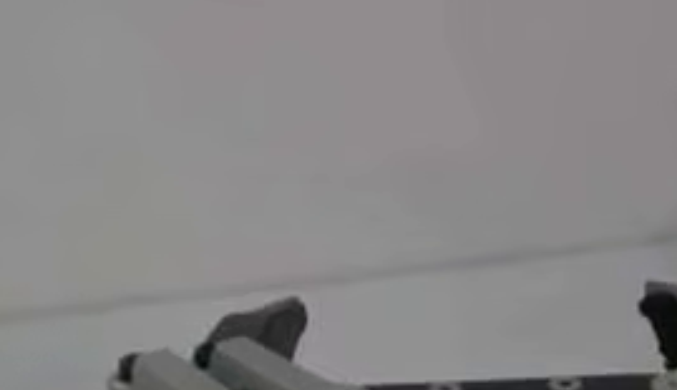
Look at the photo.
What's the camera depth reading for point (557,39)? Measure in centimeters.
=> Maybe 55.9cm.
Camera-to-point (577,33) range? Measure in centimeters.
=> 55.7cm, roughly.
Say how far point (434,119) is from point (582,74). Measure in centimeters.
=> Somewhere around 11.0cm.
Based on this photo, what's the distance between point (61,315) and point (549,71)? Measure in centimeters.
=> I get 39.7cm.
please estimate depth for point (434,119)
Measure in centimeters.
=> That's 58.4cm.
